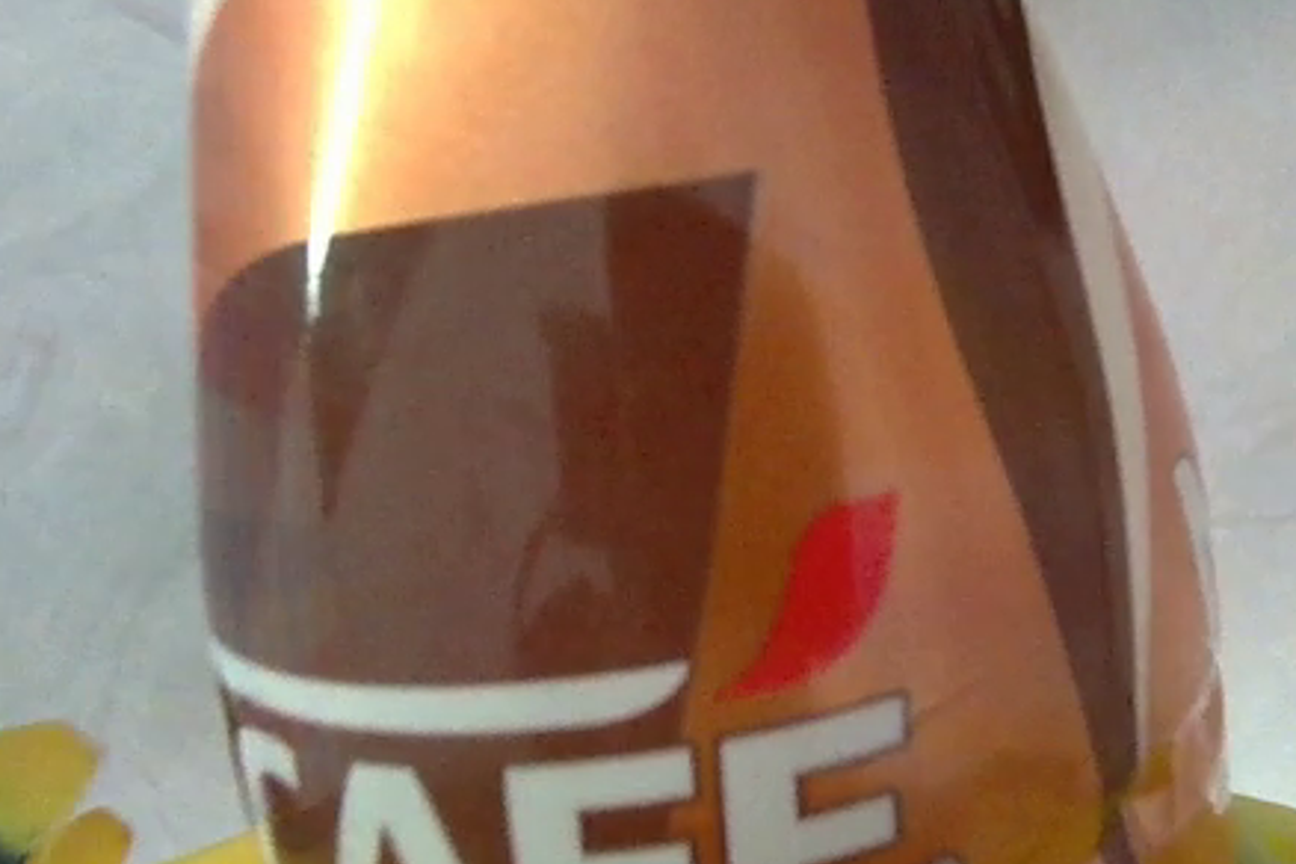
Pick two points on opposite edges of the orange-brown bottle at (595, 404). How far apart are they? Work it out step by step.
Physical size ≈ 5.4 cm
Edge pixels: (203, 417), (1173, 385)
Apparent size = sqrt((1173 - 203)^2 + (417 - 385)^2) = 971 px
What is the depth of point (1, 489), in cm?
50.7
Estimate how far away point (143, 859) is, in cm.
47.7
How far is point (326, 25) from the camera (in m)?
0.056
